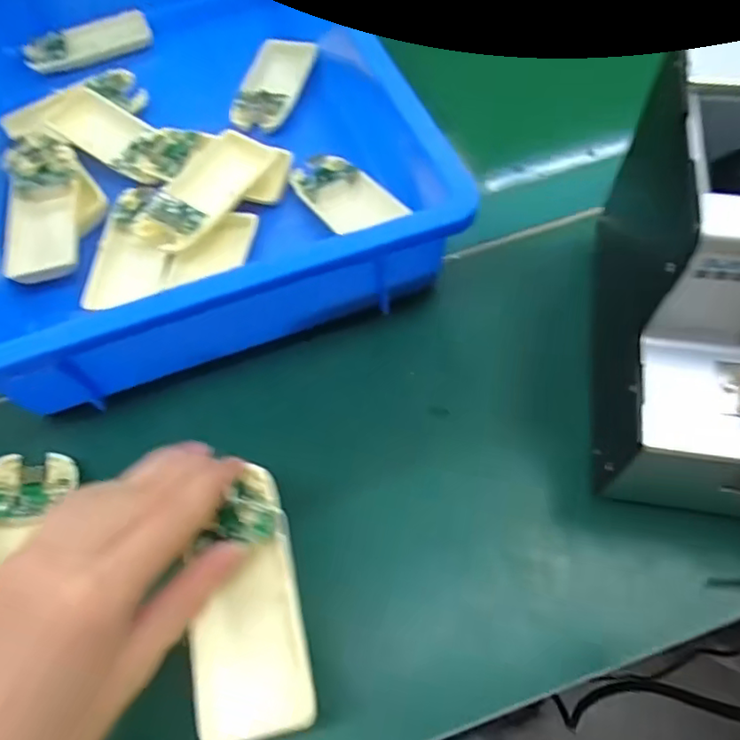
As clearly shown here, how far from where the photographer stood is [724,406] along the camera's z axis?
0.254 meters

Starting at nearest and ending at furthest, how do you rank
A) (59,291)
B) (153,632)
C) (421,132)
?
(153,632) → (421,132) → (59,291)

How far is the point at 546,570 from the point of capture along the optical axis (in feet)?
1.024

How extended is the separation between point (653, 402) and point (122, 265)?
33.1cm

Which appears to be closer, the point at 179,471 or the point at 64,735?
the point at 64,735

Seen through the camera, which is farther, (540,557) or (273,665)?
(540,557)

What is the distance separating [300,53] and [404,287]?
268 millimetres

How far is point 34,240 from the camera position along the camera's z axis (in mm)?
409

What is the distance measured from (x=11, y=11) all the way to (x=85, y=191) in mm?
233

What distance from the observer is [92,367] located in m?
0.324

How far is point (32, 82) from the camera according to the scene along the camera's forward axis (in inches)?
20.96

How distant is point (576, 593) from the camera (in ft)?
1.006

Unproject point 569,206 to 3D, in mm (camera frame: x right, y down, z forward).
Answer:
(140, -115, 427)

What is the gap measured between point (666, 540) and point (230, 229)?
31.4 cm

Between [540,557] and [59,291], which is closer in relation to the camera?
[540,557]

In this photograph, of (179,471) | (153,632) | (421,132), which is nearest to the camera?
(153,632)

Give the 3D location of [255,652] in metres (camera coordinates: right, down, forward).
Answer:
(-0.045, 0.111, 0.238)

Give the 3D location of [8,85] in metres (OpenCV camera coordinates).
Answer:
(-0.308, -0.242, 0.515)

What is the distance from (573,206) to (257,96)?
0.828 feet

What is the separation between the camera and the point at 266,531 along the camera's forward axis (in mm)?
254

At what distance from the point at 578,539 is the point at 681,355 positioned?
0.109 metres

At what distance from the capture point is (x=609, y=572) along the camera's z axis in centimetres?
30.5

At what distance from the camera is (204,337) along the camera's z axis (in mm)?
342
